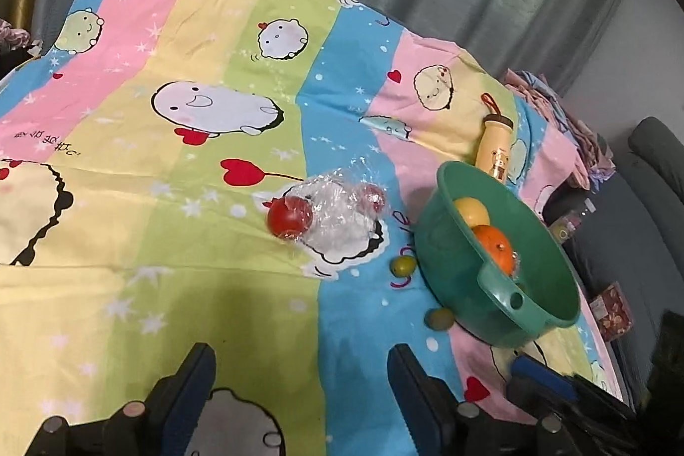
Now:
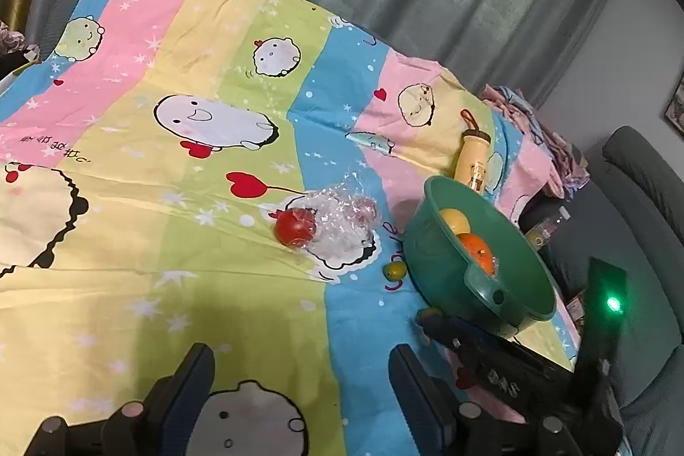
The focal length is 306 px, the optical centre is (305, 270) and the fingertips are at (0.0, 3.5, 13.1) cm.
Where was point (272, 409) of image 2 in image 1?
[246, 421]
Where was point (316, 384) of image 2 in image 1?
[299, 394]
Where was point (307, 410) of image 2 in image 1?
[286, 423]
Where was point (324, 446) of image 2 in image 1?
out of view
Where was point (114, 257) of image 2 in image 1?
[92, 253]
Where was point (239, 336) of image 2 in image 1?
[217, 339]
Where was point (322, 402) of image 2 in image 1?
[304, 415]
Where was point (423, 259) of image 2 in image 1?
[435, 253]
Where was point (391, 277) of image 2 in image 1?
[398, 273]
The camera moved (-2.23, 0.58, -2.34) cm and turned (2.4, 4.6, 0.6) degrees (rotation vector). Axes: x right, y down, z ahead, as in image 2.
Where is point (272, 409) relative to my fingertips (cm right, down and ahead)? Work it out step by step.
Match in image 1: (246, 421)
Lens distortion: large, but it has little effect on this depth
With the camera's turn undone = (246, 421) rotated by (-2.4, -4.6, -0.6) degrees = (220, 441)
Parallax in x = 220 - 272 = -52 px
Pixels from centre = 220 - 305 = -85 px
Depth = (focal length * move right - pixels from centre * move ahead) / parallax = (306 * (-2.23) - (-85) * (-2.34)) / (-52) = (-682.38 - 198.9) / (-52) = -881.28 / (-52) = 16.9 cm
Right of the camera ≈ -2.0 cm
Down from the camera ≈ 8.3 cm
Offset = (right, down, depth) - fingertips = (-2.0, 8.3, 16.9) - (0.0, 3.5, 13.1) = (-2.0, 4.8, 3.8) cm
Would the fingertips close on that exact spot? no
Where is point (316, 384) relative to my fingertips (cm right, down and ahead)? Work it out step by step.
Match in image 1: (299, 394)
Lens distortion: small
With the camera's turn undone = (299, 394) rotated by (-2.4, -4.6, -0.6) degrees = (275, 410)
Parallax in x = 275 - 316 = -41 px
Pixels from centre = 275 - 305 = -30 px
Depth = (focal length * move right - pixels from centre * move ahead) / parallax = (306 * (-2.23) - (-30) * (-2.34)) / (-41) = (-682.38 - 70.2) / (-41) = -752.58 / (-41) = 18.4 cm
Right of the camera ≈ 0.7 cm
Down from the camera ≈ 7.2 cm
Offset = (right, down, depth) - fingertips = (0.7, 7.2, 18.4) - (0.0, 3.5, 13.1) = (0.7, 3.7, 5.3) cm
Would the fingertips close on that exact spot? no
